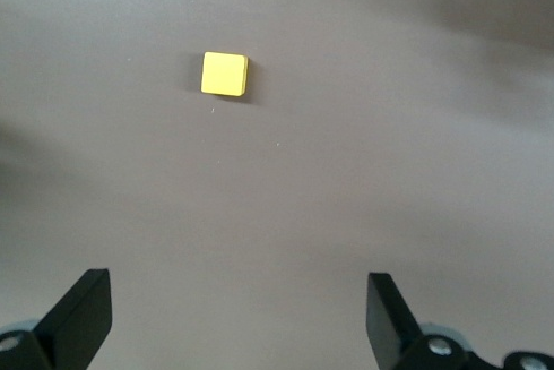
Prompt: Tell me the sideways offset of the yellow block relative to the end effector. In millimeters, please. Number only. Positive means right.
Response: -42

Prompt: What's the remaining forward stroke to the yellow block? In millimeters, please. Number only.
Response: 382

